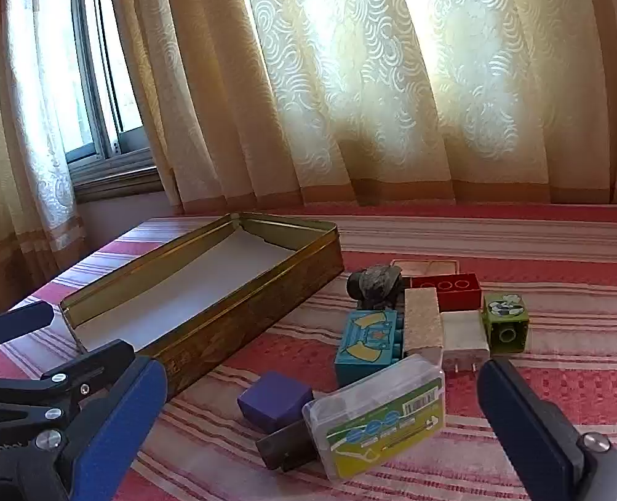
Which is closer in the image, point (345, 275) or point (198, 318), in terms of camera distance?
point (198, 318)

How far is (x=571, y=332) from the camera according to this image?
250mm

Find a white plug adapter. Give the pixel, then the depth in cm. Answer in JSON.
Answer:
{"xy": [464, 344], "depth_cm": 24.6}

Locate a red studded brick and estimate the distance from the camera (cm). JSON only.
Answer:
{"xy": [446, 289], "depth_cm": 31.3}

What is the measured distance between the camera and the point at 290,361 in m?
0.299

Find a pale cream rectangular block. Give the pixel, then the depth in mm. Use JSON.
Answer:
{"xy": [424, 326], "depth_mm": 245}

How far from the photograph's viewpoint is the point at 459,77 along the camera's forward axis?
464 millimetres

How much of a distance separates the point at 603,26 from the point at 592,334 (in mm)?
413

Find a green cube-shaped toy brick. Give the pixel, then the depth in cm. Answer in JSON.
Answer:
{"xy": [504, 323], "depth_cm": 24.6}

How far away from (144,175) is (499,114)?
776 mm

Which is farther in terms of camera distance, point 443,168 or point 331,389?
point 443,168

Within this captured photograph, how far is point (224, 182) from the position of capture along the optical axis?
0.694 meters

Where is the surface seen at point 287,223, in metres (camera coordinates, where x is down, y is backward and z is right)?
(-0.034, -0.479, -0.027)

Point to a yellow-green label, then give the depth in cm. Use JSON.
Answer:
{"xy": [378, 418], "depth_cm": 18.1}

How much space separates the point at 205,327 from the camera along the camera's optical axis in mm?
294

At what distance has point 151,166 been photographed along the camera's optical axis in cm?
87.1

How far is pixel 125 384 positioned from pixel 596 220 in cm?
54.7

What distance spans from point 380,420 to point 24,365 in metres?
0.421

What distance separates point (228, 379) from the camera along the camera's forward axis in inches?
11.43

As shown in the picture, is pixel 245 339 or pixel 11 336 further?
pixel 245 339

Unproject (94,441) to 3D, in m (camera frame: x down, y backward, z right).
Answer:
(0.042, -0.066, -0.047)

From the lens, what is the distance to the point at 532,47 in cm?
41.0
